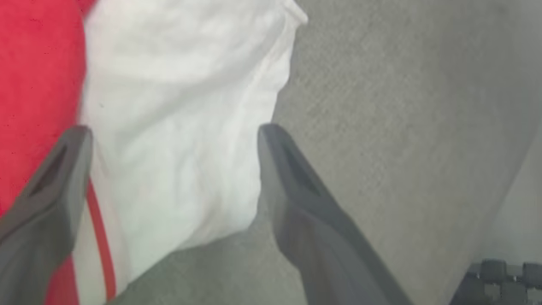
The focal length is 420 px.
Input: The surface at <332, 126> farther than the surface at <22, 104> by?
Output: 9.3 centimeters
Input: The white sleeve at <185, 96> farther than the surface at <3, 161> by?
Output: 4.8 centimeters
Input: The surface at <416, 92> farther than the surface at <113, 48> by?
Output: 9.7 centimeters
